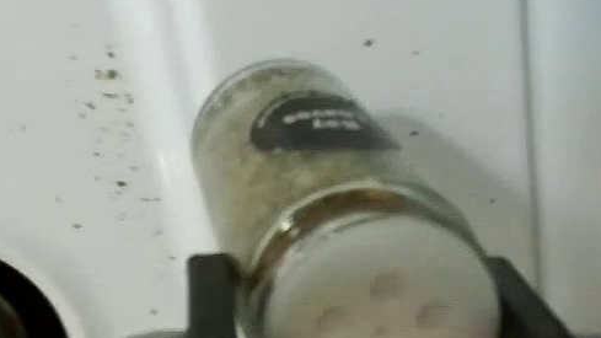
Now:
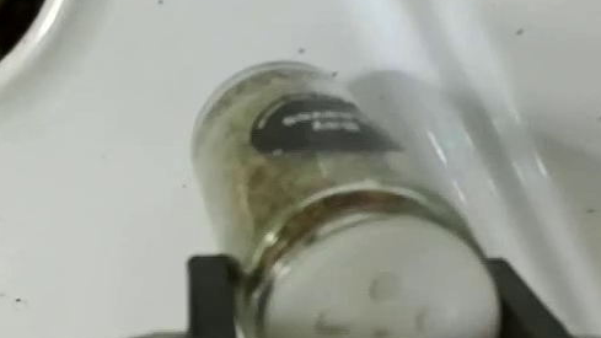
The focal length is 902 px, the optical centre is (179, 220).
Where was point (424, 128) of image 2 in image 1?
[130, 34]
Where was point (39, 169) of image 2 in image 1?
out of view
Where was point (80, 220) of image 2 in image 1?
out of view
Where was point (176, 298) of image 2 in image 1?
out of view
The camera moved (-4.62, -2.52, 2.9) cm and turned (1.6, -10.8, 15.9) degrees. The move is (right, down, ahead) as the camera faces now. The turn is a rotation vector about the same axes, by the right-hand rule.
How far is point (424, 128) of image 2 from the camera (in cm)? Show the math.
In image 1: (130, 34)
Lens distortion: small
With the camera's turn undone = (130, 34) rotated by (-1.6, 10.8, -15.9) degrees = (253, 56)
Parallax in x = 253 - 424 = -171 px
Pixels from centre = 253 - 179 = 74 px
Depth = (focal length * move right - pixels from centre * move ahead) / parallax = (902 * (-4.62) - 74 * 2.9) / (-171) = (-4167.24 - 214.6) / (-171) = -4381.84 / (-171) = 25.6 cm
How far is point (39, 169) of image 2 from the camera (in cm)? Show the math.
In image 1: out of view, so can't triangulate
Depth by eye: about 26.2 cm
